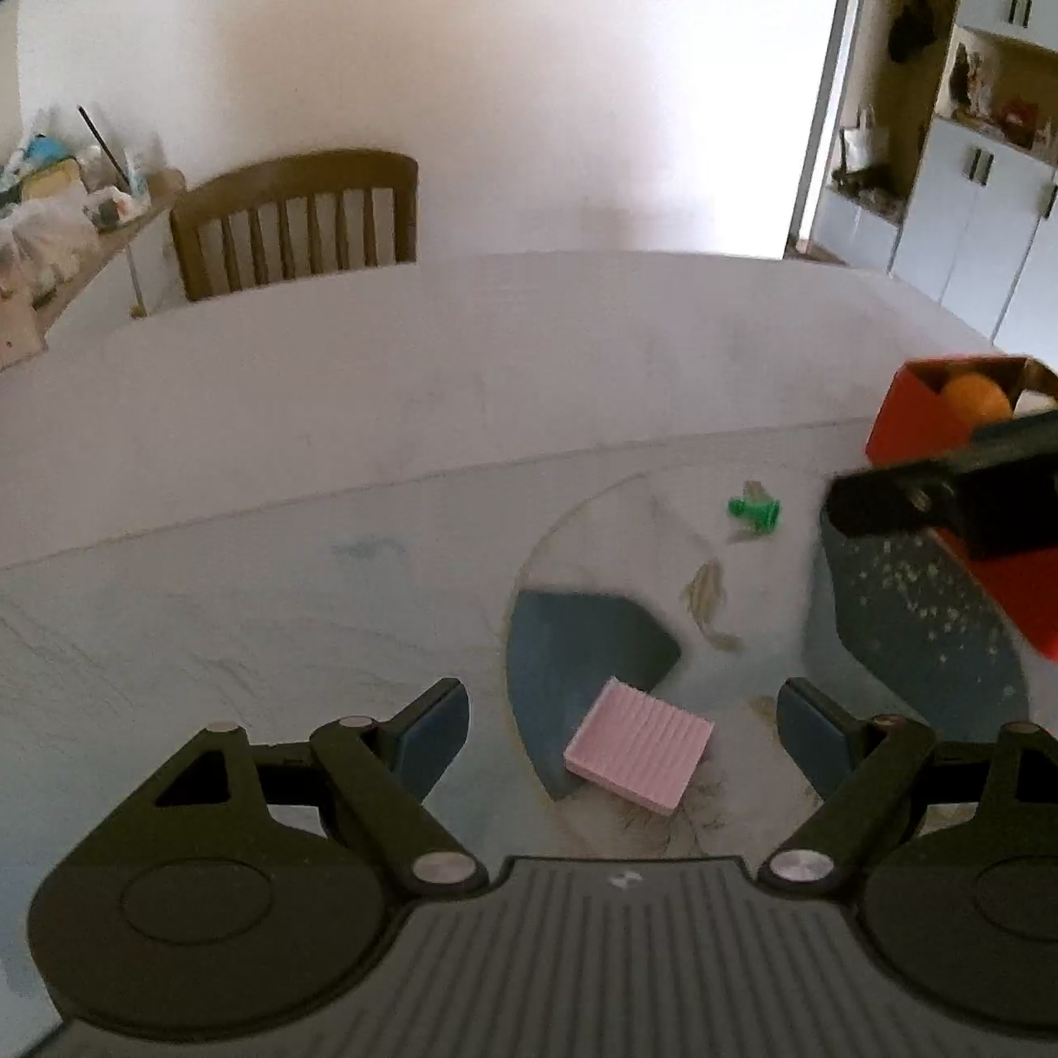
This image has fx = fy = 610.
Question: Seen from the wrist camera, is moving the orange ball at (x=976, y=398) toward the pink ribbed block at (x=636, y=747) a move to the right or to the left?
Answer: Left.

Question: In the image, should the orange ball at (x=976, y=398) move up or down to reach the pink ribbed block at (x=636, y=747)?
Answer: Down.

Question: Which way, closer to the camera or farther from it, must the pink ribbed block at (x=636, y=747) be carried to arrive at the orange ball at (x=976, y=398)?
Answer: Farther.

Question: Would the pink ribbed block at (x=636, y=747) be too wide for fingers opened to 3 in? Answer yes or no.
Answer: No.

